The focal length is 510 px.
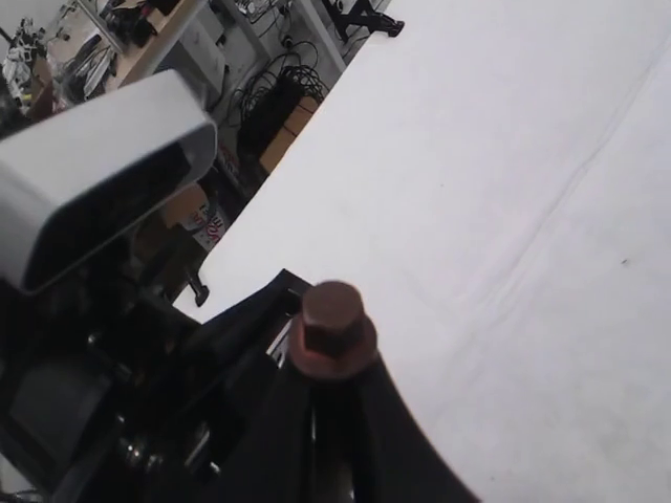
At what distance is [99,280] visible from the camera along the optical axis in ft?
0.550

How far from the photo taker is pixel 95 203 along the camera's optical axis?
0.435 feet

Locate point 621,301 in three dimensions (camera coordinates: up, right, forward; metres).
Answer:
(-0.047, 0.188, 0.355)

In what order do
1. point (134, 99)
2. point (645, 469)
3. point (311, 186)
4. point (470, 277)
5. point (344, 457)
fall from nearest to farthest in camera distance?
point (344, 457), point (134, 99), point (645, 469), point (470, 277), point (311, 186)

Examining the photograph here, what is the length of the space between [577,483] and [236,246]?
43.8 cm

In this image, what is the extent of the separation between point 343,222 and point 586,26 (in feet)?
0.993

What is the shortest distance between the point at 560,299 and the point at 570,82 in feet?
0.722

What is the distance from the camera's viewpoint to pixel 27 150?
0.125 meters

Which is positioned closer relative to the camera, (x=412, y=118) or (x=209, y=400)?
(x=209, y=400)

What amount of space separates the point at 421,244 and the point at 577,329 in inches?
6.15

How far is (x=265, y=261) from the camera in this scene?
23.11 inches

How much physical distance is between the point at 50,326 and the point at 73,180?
0.055 m

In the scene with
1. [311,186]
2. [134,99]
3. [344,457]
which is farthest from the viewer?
[311,186]

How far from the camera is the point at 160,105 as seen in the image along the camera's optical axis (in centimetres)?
15.6

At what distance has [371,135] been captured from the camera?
60.5 cm

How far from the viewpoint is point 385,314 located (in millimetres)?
455

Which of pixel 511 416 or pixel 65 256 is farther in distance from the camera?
pixel 511 416

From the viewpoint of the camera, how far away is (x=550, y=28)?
0.538m

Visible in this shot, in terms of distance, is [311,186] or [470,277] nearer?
[470,277]

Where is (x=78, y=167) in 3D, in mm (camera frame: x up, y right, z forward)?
(15, -64, 130)

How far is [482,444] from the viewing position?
34.7 cm

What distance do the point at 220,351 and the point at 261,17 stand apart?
2.501 m

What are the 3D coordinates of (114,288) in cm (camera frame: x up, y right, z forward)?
(-1.9, -7.2, 17.0)
